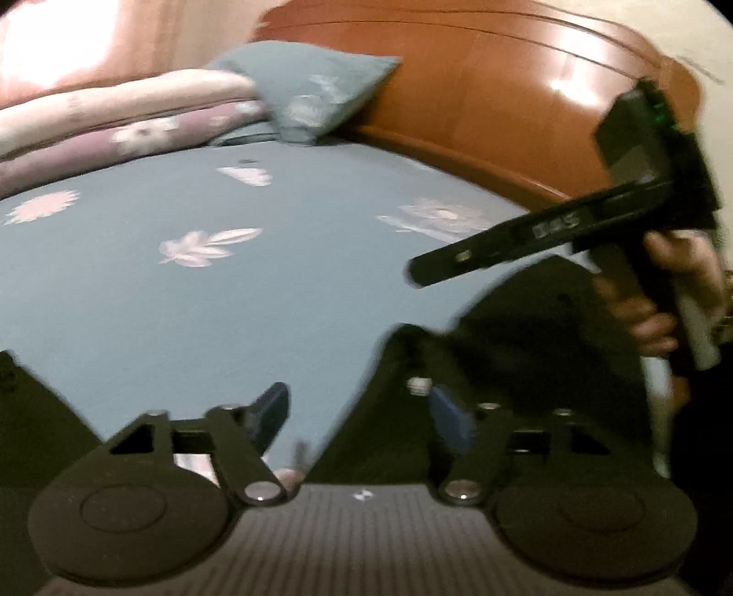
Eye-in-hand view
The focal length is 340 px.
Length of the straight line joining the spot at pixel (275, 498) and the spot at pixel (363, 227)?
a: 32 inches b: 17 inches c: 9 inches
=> b
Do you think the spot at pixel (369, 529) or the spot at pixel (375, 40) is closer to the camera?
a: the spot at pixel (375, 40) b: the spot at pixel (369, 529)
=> b
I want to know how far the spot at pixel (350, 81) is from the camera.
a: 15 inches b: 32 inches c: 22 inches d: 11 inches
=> b
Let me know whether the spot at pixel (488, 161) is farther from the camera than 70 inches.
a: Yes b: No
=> b
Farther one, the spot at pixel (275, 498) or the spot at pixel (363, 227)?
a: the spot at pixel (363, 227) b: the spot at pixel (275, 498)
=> a
